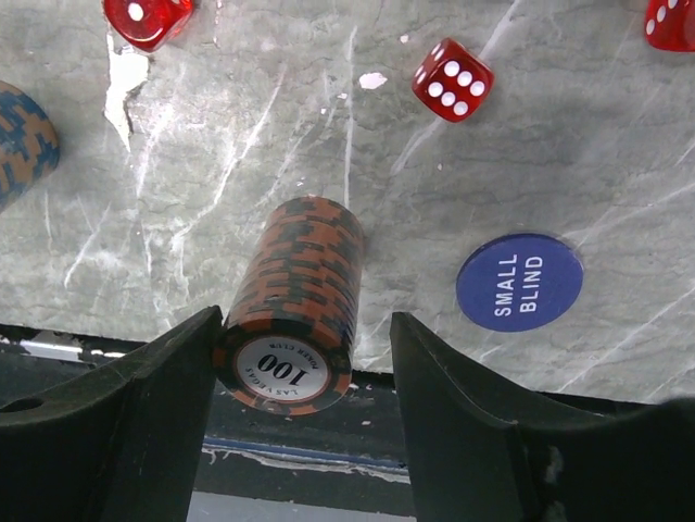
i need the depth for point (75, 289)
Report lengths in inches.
8.1 in
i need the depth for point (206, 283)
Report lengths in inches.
7.9 in
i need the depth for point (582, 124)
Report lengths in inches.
6.2 in
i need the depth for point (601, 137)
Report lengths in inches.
6.2 in
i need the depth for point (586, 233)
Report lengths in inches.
7.1 in
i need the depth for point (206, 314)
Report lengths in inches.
5.1 in
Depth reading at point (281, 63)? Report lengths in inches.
5.8 in
